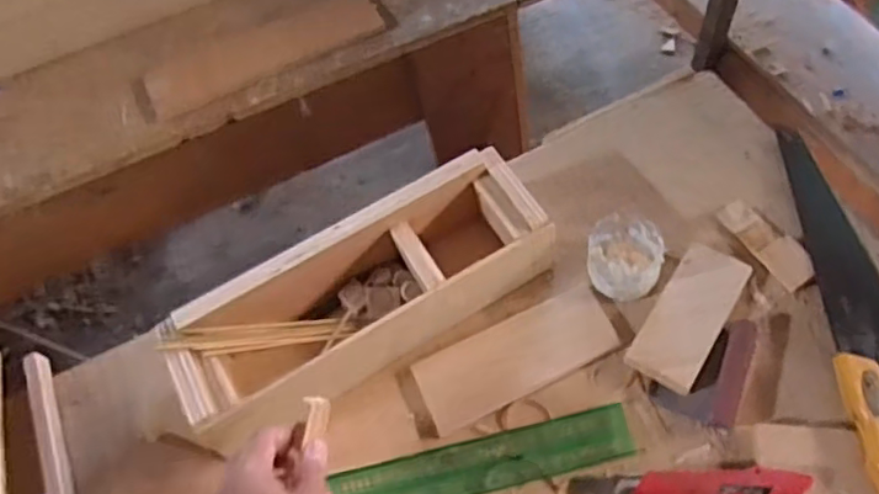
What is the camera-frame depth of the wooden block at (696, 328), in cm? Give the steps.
Opposite edges: (722, 252), (653, 379)
True size across the view ≈ 12.5 cm
Size in pixels = √((722 − 653)² + (379 − 252)²) = 145 px
Focal length ≈ 740 px
Depth = focal length × true size ÷ size in pixels = 740 × 12.5 ÷ 145 = 63.8 cm
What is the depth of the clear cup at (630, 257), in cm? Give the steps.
Opposite edges: (625, 213), (625, 302)
True size across the view ≈ 7.9 cm
Size in pixels = 302 − 213 = 89 px
Depth = focal length × true size ÷ size in pixels = 740 × 7.9 ÷ 89 = 65.7 cm
